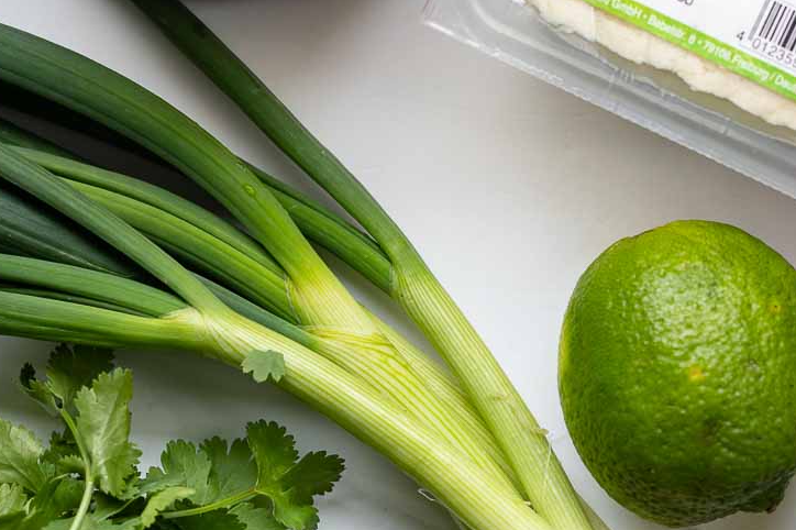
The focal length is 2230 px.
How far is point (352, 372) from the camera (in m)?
0.46
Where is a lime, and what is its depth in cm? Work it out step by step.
Location: (697, 373)
Edges: (670, 227), (721, 515)
Size in the image = √((721 − 670)² + (515 − 227)²) = 292 px
True size ≈ 5.6 cm
Distance = focal length × true size / size in the image = 2230 × 5.6 / 292 = 42.8 cm
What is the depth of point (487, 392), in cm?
46.5
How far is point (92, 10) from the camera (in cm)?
47.7
